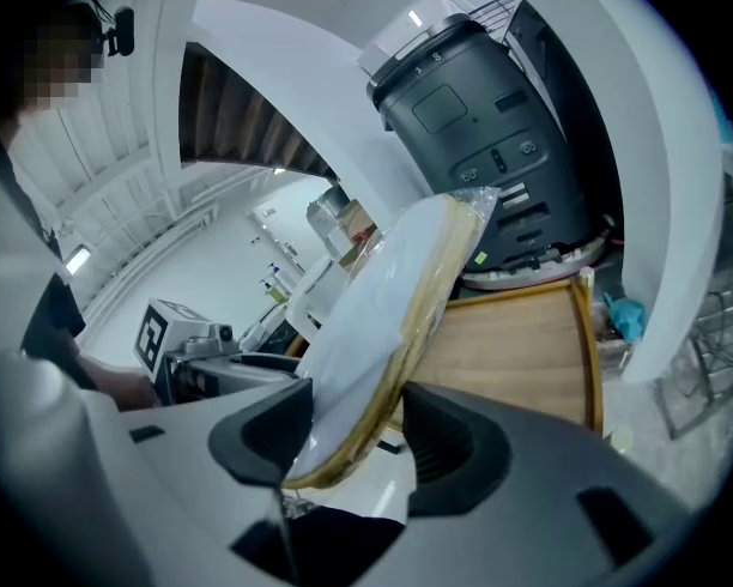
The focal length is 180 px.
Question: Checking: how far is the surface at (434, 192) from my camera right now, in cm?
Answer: That's 69.8 centimetres.

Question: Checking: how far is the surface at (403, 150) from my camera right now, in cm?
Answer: That's 88.8 centimetres.

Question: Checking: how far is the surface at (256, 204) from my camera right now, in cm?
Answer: That's 288.9 centimetres.

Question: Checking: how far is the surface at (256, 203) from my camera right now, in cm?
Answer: That's 288.6 centimetres.

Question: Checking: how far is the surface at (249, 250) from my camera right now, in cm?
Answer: That's 274.3 centimetres.

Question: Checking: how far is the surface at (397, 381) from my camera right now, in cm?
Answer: That's 8.8 centimetres.

